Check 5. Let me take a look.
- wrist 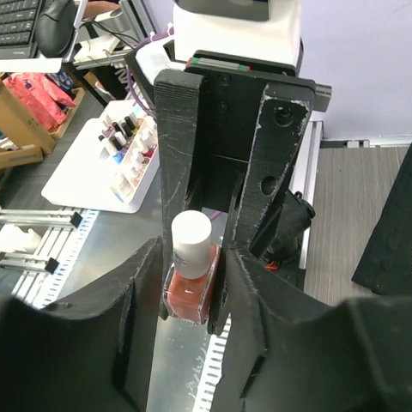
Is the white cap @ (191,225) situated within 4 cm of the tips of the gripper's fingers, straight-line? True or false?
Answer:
True.
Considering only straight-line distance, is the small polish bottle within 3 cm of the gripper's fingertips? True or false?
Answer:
True.
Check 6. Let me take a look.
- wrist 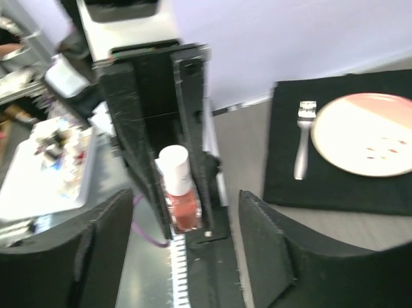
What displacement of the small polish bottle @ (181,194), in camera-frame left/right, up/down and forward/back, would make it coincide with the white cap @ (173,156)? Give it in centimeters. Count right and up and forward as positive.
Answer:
[-0.4, 2.3, -1.6]
